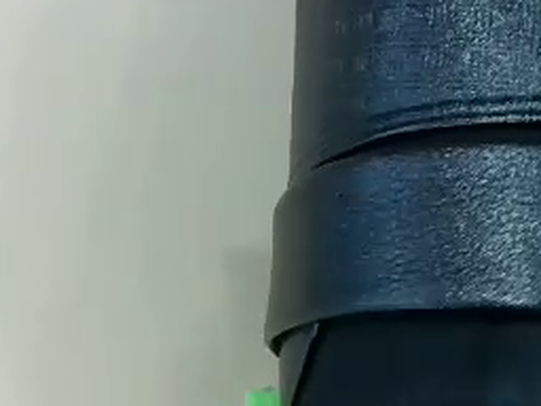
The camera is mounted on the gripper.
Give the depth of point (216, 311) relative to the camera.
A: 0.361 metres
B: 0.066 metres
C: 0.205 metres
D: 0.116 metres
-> C
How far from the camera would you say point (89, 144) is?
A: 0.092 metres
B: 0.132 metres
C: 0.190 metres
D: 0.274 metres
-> C
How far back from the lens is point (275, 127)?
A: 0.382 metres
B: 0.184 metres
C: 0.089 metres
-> B
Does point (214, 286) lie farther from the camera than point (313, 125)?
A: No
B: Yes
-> B
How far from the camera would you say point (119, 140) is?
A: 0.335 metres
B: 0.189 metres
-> B
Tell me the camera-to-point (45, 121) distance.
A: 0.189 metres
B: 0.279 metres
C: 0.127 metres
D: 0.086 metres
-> A
